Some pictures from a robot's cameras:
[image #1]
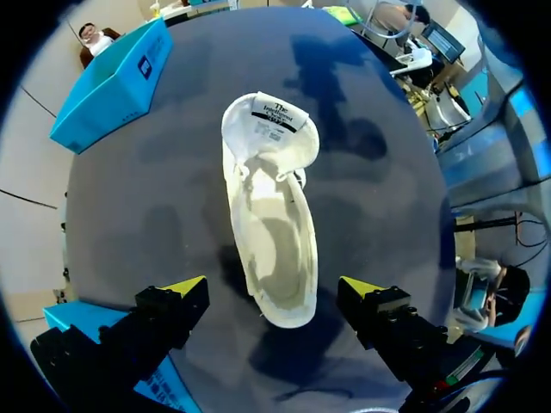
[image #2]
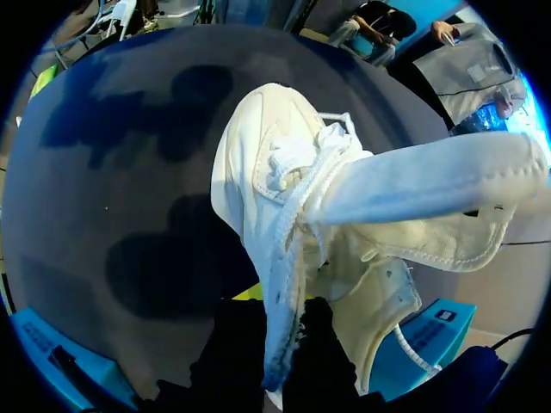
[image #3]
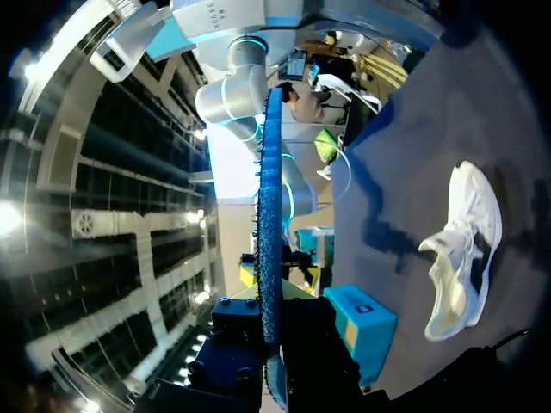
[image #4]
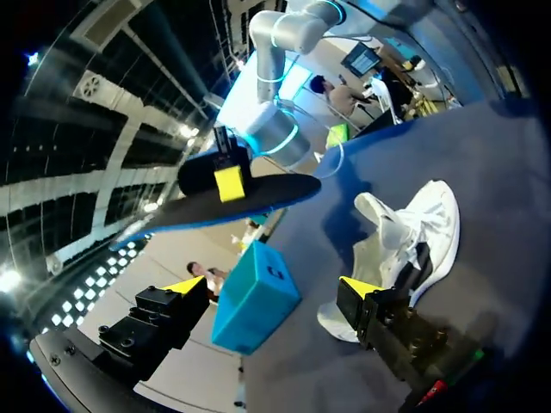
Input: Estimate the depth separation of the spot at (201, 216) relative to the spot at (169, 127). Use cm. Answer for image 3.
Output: Approx. 195.6cm
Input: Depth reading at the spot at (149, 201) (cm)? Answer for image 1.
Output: Approx. 25.7cm
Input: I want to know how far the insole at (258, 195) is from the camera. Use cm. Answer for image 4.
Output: Approx. 16.5cm
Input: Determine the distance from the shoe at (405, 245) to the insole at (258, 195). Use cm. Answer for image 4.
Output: Approx. 18.0cm
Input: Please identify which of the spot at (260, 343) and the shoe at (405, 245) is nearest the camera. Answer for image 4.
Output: The shoe at (405, 245)
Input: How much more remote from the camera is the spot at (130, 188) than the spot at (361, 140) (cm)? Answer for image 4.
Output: Approx. 353.1cm
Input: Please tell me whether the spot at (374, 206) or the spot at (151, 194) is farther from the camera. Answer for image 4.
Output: The spot at (151, 194)
